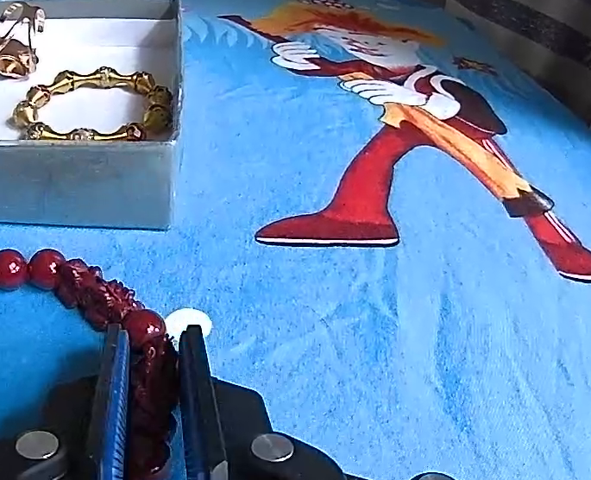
Seen from the camera, which is farther off, the point at 0,344 or the point at 451,333? -> point at 451,333
I'm wondering how far the point at 451,333 is from the point at 156,145. Give it in cm. Just the number. -> 10.4
What's the spatial distance between the point at 497,236 and the point at 0,344, in cm? Just the number. -> 17.9
How far is the point at 469,180 from where the picture was taken, in cm? Just the number. -> 23.3
What's the distance from my viewpoint to the point at 156,145, in cm? Just the number. -> 14.6
